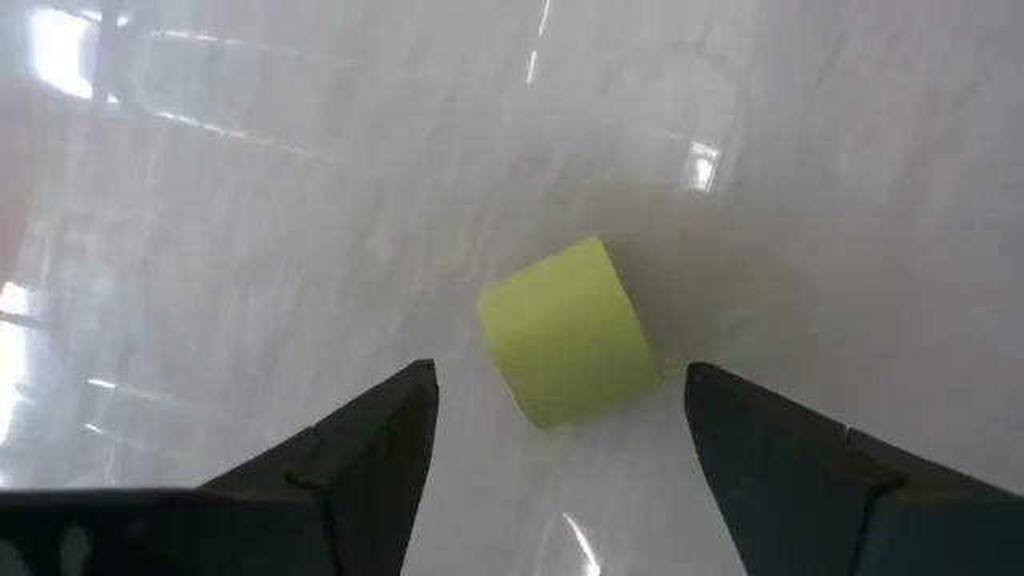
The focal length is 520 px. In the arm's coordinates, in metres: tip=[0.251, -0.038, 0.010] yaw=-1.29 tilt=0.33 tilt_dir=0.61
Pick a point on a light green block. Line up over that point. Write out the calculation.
Light green block: at (570, 333)
Spot straight below the gripper: (565, 379)
Gap right in the picture ≈ 0.001 m
Gap up in the picture ≈ 0.010 m
Picture right, in the arm's axes = (cos(yaw), sin(yaw)) = (cos(-1.29), sin(-1.29)) = (0.277, -0.961)
Picture up, in the arm's axes = (-sin(yaw), cos(yaw)) = (0.961, 0.277)
Move = gap right · picture right + gap up · picture up = 0.001 · (0.277, -0.961) + 0.010 · (0.961, 0.277) = (0.010, 0.002) m
Goal = tip + move = (0.251, -0.038) + (0.010, 0.002) = (0.261, -0.036) m
Length of the move = √(0.010² + 0.002²) = 0.010 m
Lined up before the move (within 0.02 m)? 0.010 < 0.02, so yes
